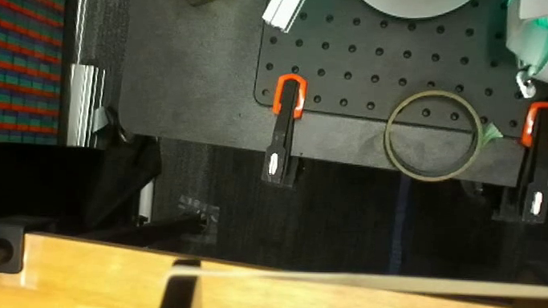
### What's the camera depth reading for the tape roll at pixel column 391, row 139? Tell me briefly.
About 0.57 metres.

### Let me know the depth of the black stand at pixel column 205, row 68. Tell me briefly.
0.61 metres or so.

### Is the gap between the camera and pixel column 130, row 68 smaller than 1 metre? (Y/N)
Y.

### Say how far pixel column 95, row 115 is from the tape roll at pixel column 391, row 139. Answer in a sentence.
It comes to 1.23 metres.

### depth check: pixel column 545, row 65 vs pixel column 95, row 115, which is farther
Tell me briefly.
Looks like pixel column 95, row 115.

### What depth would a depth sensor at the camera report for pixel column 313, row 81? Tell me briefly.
0.58 metres or so.

